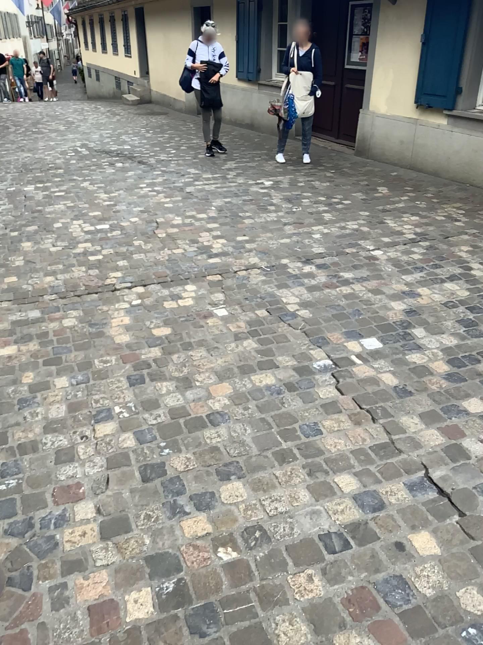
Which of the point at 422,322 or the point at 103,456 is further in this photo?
the point at 422,322

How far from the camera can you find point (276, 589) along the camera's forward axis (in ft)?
5.10

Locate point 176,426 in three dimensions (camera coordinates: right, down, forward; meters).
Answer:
(-0.26, 0.45, 2.20)

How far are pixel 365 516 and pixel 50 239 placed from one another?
11.1 feet

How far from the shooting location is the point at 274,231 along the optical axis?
437cm

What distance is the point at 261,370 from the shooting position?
101 inches

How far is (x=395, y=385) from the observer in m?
2.47

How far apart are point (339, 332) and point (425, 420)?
0.76 metres

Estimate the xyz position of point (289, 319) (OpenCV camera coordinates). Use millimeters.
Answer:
(273, 25, 2998)

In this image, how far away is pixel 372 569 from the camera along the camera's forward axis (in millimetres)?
1612

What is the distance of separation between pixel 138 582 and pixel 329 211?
3917 mm

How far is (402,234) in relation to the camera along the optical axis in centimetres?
433

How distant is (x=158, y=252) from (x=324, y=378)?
6.28 ft

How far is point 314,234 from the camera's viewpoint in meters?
4.32

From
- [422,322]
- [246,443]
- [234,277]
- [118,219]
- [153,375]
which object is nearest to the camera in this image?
[246,443]

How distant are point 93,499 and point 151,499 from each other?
20 cm

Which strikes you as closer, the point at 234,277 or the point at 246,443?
the point at 246,443

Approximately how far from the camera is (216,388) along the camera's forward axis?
2438 mm

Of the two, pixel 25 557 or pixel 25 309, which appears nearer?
pixel 25 557

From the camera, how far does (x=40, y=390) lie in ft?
7.94

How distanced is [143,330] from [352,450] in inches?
52.6

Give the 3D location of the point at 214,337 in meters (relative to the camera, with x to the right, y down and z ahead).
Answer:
(-0.14, 0.12, 2.83)

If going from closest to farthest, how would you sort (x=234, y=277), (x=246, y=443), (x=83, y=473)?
(x=83, y=473) → (x=246, y=443) → (x=234, y=277)
